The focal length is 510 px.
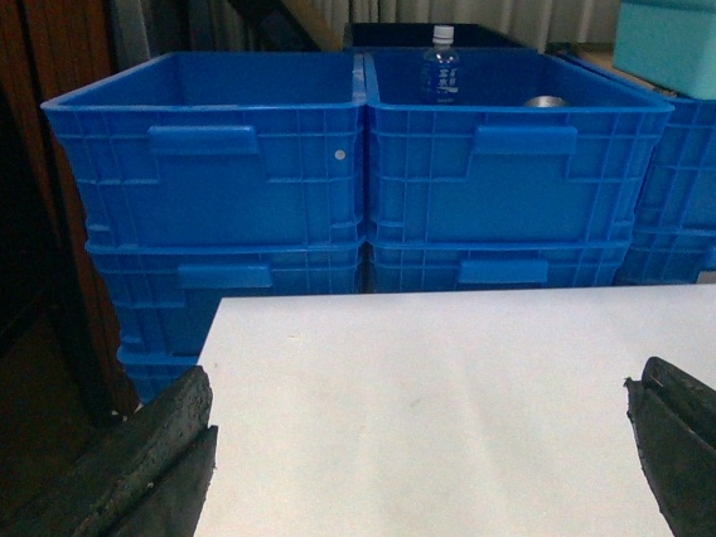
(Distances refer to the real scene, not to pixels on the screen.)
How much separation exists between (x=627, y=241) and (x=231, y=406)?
0.469 m

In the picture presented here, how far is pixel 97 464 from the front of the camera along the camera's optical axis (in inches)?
3.03

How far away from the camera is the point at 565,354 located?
49.4 centimetres

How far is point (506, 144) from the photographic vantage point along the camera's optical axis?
19.96 inches

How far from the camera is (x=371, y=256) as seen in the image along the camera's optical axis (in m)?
0.602

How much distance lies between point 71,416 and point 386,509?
0.969m

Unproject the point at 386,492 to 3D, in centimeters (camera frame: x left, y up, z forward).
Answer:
(-2.0, -16.1, 36.4)

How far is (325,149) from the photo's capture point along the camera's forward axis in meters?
0.514

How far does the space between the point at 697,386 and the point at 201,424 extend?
9.2 cm

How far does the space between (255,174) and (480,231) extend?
0.254 m

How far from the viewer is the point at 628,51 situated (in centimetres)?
65.7

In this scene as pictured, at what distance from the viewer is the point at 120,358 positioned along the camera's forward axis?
648 mm

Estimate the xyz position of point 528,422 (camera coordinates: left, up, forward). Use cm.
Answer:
(-14.2, -12.9, 41.9)

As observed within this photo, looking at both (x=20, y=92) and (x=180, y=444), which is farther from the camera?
(x=20, y=92)

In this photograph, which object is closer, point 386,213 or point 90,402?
point 386,213

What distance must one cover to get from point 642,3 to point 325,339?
0.569 m

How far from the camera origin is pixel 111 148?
511 mm

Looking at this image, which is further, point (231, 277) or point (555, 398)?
point (231, 277)

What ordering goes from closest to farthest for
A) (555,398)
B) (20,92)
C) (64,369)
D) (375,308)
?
(555,398) < (375,308) < (20,92) < (64,369)

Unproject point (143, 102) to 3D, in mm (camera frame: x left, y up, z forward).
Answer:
(289, 224, 701)

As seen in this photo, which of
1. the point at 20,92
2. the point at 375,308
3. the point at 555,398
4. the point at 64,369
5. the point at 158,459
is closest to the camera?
the point at 158,459

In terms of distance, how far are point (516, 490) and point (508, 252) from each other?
11.63 inches

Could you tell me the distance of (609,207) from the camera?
562 mm
